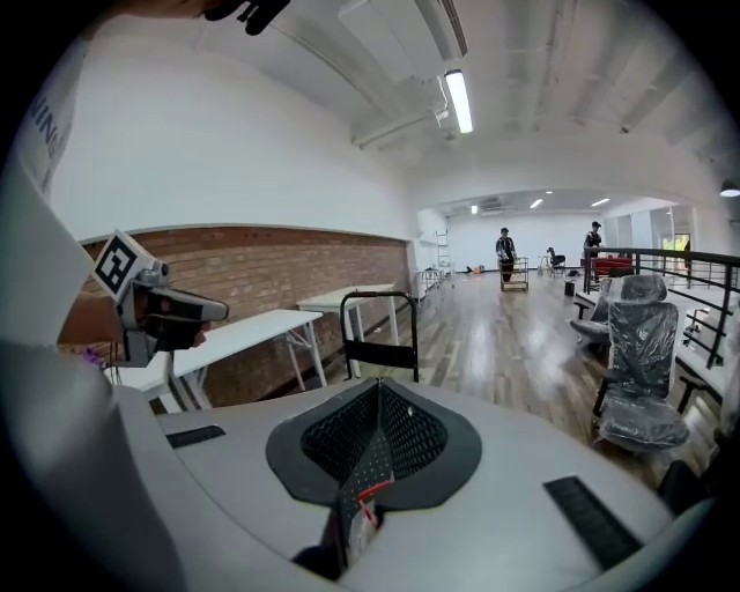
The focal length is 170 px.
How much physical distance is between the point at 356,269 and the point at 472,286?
3.998 meters

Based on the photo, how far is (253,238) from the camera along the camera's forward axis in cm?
114.7

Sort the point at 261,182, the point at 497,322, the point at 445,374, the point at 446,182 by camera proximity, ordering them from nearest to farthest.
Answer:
the point at 261,182
the point at 445,374
the point at 497,322
the point at 446,182

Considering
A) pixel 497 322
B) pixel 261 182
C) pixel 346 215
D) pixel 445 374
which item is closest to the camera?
pixel 261 182

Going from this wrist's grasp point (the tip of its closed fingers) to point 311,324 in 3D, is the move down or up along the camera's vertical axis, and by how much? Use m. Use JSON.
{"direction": "down", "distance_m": 0.138}

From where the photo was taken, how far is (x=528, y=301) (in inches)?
107.14

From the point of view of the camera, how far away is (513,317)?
2.195 metres

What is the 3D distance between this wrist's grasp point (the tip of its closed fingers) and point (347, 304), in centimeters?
115.4

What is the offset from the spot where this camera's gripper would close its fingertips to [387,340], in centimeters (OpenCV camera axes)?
(13.0, 54.1, 209.5)

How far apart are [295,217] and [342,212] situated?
25.37 inches

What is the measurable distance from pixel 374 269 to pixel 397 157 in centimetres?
239.8

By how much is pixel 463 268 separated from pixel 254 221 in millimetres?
5824

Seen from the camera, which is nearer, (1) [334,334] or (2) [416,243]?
(1) [334,334]

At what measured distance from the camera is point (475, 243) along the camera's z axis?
508.7cm

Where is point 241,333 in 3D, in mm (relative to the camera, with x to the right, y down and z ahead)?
(-740, 211, 785)

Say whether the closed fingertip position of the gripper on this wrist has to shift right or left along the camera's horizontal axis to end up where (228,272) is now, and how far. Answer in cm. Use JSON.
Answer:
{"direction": "left", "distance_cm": 104.5}

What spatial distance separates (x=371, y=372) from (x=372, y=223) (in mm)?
1909

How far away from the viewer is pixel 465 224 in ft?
16.732

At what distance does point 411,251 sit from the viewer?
3.717 meters

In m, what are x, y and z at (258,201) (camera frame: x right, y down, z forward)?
(-0.881, -0.682, 1.041)

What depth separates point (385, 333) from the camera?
243.7cm

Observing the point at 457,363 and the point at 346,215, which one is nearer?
the point at 457,363

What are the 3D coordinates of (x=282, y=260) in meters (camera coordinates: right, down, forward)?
(-0.825, -0.292, 1.376)

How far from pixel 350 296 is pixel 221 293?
35.84 inches

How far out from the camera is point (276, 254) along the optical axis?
1.325 m

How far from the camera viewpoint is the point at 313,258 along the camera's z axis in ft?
5.458

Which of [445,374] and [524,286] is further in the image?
[524,286]
